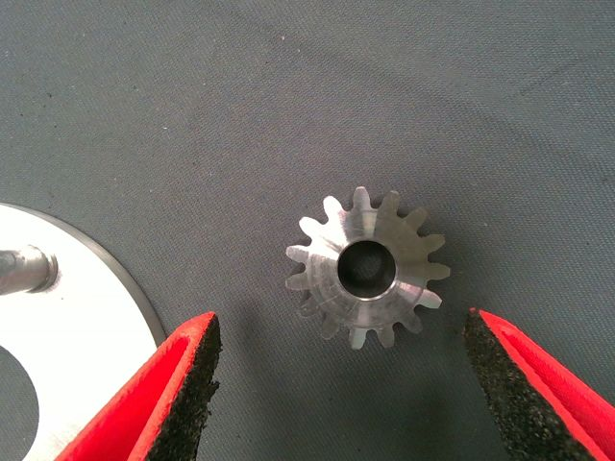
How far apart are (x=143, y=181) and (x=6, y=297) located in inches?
2.25

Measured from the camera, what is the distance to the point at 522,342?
80 mm

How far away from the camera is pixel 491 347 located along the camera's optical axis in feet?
0.276

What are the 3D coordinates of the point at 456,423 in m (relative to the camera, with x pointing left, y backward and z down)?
(-0.048, -0.120, 0.061)

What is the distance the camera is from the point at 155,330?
0.119 m

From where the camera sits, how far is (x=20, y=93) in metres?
0.121

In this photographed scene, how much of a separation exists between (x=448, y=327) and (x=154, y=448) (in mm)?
92

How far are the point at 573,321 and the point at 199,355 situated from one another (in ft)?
0.377

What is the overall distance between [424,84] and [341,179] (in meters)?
0.039

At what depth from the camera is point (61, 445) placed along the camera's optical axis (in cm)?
12.0

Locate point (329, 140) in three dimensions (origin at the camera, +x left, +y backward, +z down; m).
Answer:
(-0.006, -0.117, -0.031)

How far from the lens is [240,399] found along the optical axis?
12.3 cm

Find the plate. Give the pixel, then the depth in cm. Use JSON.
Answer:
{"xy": [86, 327], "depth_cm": 11.7}

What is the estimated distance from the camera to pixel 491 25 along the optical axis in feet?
0.373

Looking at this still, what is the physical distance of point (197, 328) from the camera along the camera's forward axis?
3.45 inches
